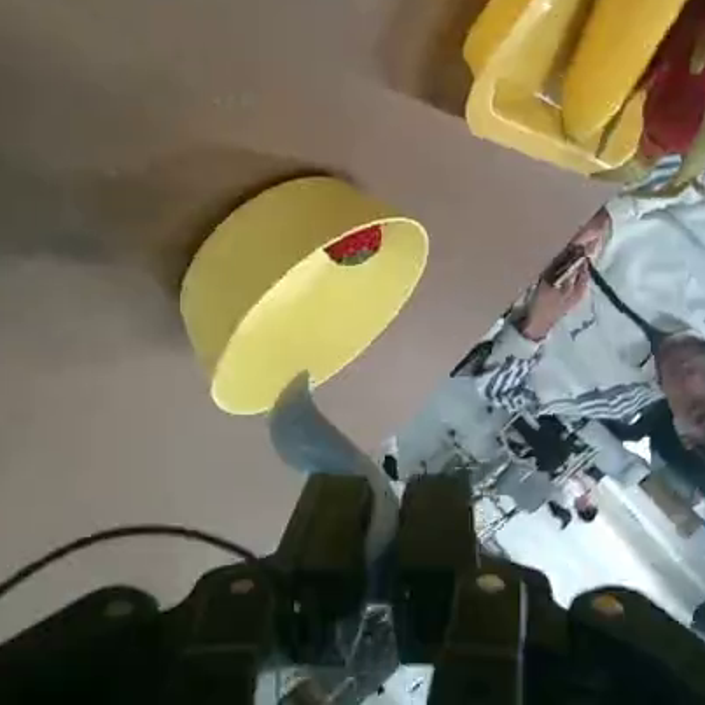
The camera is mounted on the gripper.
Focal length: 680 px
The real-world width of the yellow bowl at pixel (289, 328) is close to 3.8in.
